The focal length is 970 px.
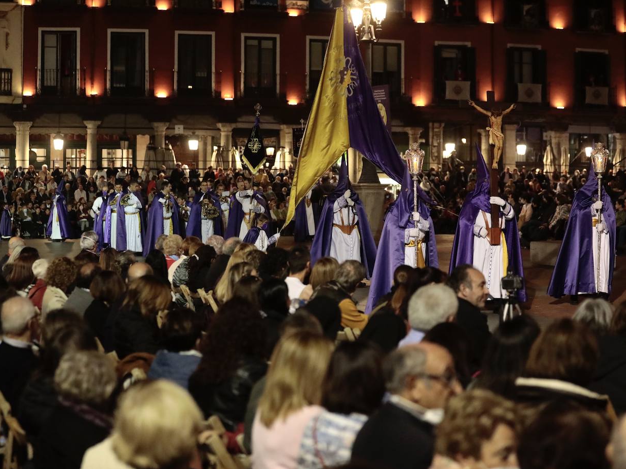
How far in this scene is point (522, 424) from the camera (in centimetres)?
392

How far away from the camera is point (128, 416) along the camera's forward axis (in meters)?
3.81

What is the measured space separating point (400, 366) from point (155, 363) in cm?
198

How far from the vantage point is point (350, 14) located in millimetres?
12166

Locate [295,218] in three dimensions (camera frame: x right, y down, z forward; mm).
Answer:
(-381, -343, 20655)

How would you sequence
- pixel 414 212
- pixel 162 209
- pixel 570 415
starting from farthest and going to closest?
pixel 162 209
pixel 414 212
pixel 570 415

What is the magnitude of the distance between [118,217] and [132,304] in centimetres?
1249

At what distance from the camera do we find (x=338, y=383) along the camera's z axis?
4.30 meters

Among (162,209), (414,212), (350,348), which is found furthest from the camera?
(162,209)

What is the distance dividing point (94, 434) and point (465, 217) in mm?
7992

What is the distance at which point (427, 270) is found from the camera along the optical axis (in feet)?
25.1

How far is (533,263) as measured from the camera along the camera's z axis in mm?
16656

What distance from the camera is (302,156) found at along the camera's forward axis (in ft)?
35.7

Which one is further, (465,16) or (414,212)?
(465,16)

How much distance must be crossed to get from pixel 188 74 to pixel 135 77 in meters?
1.90

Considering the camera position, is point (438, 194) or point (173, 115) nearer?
point (438, 194)

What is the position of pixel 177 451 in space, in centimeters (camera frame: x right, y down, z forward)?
(-53, 85, 384)

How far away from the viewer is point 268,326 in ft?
21.1

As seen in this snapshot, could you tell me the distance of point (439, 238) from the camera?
19.8 metres

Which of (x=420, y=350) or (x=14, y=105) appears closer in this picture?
(x=420, y=350)

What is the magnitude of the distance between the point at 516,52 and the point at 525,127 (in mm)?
2918

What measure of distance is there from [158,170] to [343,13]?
1997 centimetres

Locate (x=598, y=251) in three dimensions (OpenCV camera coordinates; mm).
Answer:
(3595, 211, 12303)
